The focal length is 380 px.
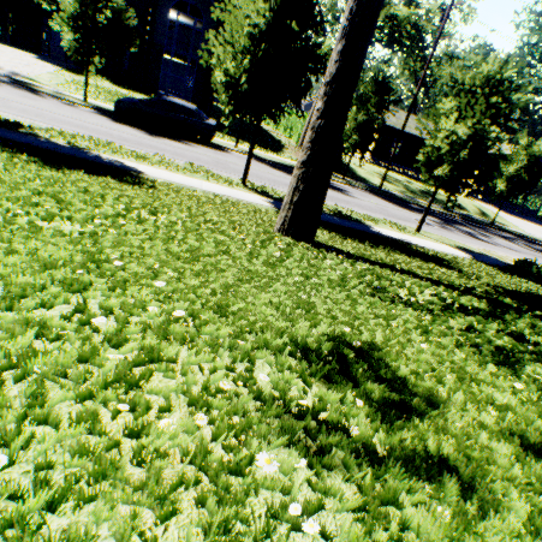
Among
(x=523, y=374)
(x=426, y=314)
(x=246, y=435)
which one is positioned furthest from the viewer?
(x=426, y=314)

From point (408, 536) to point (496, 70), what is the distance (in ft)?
51.7

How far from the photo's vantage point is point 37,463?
141cm

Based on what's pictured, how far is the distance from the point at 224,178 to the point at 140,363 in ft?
37.9

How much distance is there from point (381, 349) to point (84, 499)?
2.27 meters

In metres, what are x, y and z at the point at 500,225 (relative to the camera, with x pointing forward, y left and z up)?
(29.92, -18.58, 3.64)

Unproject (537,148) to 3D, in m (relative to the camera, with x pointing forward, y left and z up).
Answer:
(24.47, -17.59, 8.03)

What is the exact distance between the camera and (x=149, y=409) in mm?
1845

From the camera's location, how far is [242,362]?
8.09 ft

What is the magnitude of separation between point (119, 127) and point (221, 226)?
1333 centimetres

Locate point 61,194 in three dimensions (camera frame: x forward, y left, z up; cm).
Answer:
(596, 303, 110)

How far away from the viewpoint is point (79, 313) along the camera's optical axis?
2578 millimetres

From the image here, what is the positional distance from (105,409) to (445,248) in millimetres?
13973

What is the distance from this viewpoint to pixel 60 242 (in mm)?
3787

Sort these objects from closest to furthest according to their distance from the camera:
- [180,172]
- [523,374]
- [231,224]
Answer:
[523,374] < [231,224] < [180,172]

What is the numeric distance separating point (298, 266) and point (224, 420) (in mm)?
3647

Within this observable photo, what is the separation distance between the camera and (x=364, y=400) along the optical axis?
2277mm

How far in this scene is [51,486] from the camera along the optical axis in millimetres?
1278

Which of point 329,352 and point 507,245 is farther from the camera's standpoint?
point 507,245

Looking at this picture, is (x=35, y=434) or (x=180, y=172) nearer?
(x=35, y=434)

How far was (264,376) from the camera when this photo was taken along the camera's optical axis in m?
2.22

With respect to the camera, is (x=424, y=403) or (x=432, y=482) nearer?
(x=432, y=482)

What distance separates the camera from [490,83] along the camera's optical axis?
1277 centimetres
